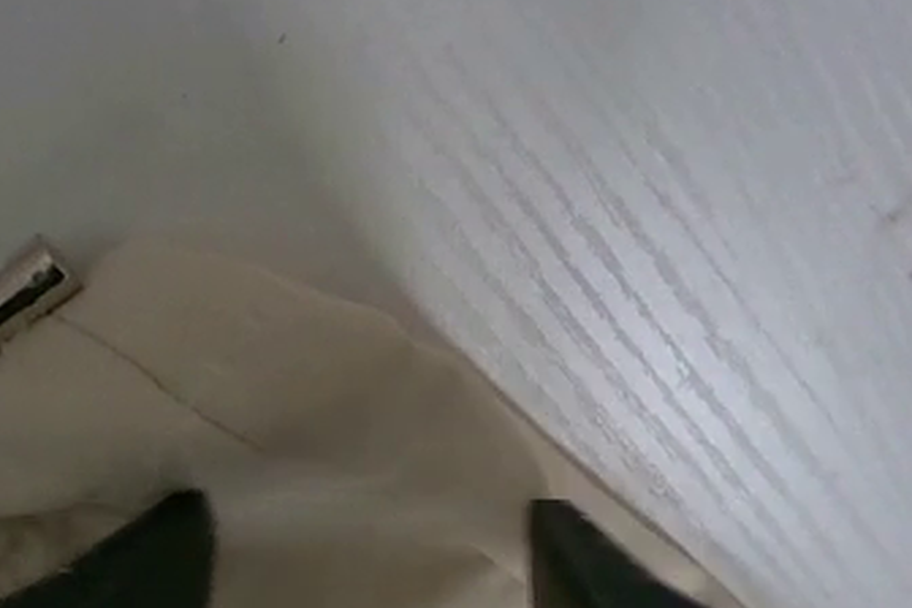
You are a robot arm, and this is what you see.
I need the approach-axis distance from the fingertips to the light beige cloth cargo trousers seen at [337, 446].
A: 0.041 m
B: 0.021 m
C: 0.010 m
C

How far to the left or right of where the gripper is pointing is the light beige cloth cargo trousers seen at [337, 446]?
Left by 0.007 m.

